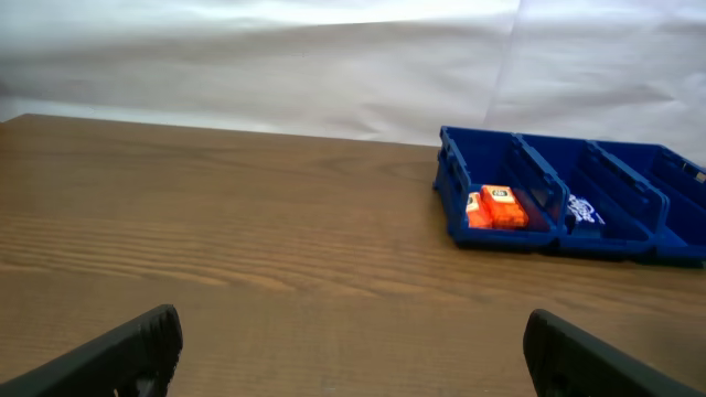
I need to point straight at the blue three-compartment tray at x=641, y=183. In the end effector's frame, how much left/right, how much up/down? Right: 11.6 inches, down: 3.1 inches.
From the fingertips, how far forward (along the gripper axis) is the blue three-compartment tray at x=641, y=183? 11.5 inches.
